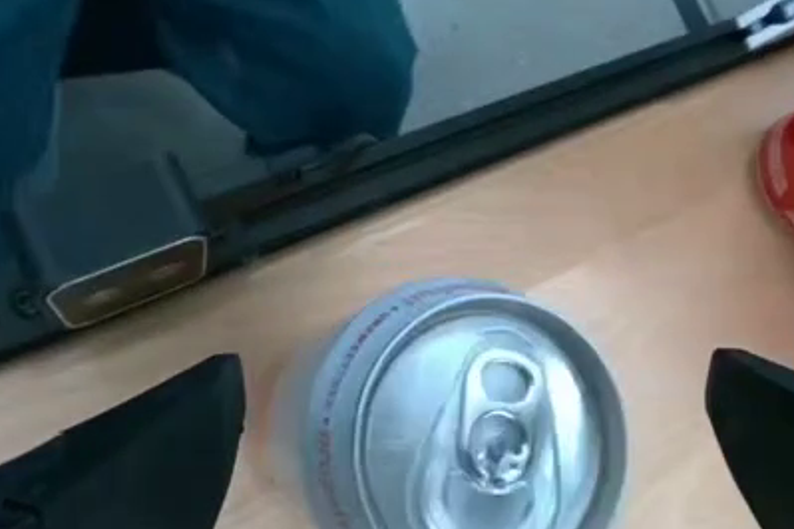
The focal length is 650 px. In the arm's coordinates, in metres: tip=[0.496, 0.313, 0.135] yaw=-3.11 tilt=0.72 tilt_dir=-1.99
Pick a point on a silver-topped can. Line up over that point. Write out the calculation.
Silver-topped can: pixel (450, 420)
Spot straight below the gripper: (446, 400)
Error right in the picture ≈ 0.001 m
Error up in the picture ≈ -0.003 m
Picture right, in the arm's axes = (cos(yaw), sin(yaw)) = (cos(-3.11), sin(-3.11)) = (-1.000, -0.032)
Picture up, in the arm's axes = (-sin(yaw), cos(yaw)) = (0.032, -1.000)
Move = error right · picture right + error up · picture up = 0.001 · (-1.000, -0.032) + (-0.003) · (0.032, -1.000) = (-0.001, 0.003) m
Target = tip + move = (0.496, 0.313) + (-0.001, 0.003) = (0.495, 0.316) m
Length of the move = √((-0.001)² + 0.003²) = 0.003 m
Lined up already (within 0.02 m)? 0.003 < 0.02, so yes
